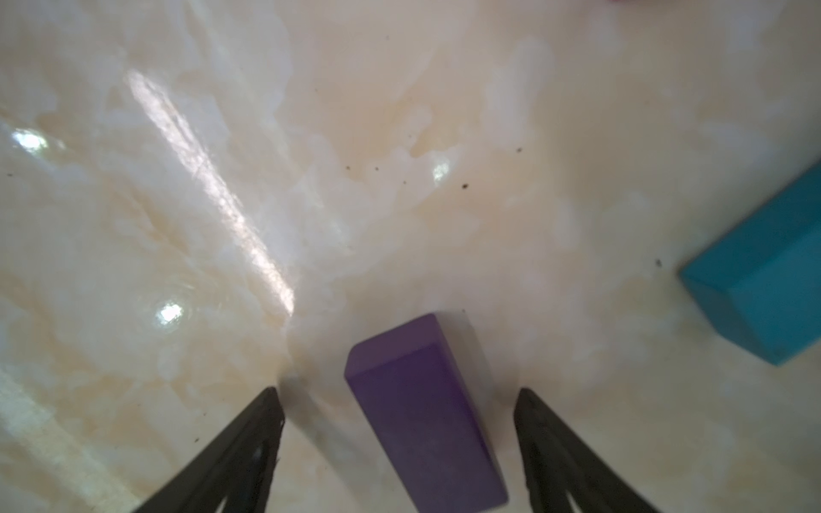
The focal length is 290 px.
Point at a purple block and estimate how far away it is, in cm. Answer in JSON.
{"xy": [403, 378], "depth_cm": 8.3}
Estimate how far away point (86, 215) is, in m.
0.085
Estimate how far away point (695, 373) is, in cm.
10.0
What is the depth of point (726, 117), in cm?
8.0
